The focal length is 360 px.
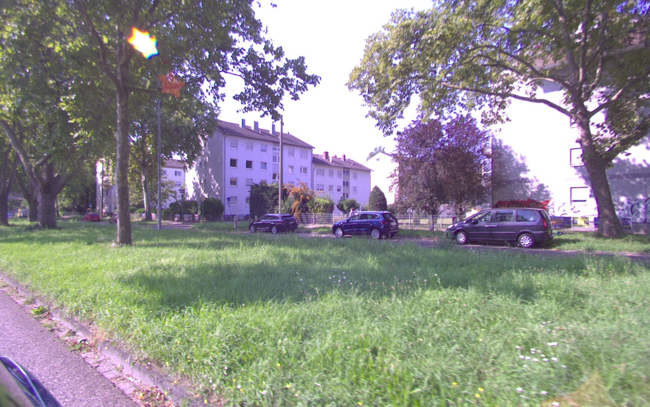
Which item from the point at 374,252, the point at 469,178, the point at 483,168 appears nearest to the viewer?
the point at 374,252

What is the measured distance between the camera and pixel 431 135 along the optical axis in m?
27.8

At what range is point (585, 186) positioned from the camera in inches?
1025

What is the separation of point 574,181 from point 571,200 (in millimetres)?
1381

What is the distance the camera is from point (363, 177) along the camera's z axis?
7679 cm

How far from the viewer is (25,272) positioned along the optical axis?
6.99 m

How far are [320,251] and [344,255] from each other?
0.59 meters

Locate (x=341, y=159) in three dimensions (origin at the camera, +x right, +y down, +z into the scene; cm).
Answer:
(351, -905, 7731)

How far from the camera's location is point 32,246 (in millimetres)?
10664

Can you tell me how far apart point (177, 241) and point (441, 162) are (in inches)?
856

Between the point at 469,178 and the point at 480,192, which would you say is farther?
the point at 469,178

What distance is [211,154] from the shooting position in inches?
2159

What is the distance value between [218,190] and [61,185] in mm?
32974

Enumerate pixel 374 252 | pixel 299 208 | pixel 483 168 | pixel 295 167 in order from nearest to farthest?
pixel 374 252, pixel 483 168, pixel 299 208, pixel 295 167

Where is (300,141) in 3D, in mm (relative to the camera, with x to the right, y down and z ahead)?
(-4489, -11097, 67178)

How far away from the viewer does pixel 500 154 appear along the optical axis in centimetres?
2794

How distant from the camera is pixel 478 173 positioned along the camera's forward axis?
28.0 meters

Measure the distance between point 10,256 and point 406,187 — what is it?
25752 mm

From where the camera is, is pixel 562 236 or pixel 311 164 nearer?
pixel 562 236

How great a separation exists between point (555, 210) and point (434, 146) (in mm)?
9840

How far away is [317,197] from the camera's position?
1552 inches

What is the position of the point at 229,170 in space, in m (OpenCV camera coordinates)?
(-14.12, -4.66, 53.50)

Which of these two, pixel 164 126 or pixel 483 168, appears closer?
pixel 483 168
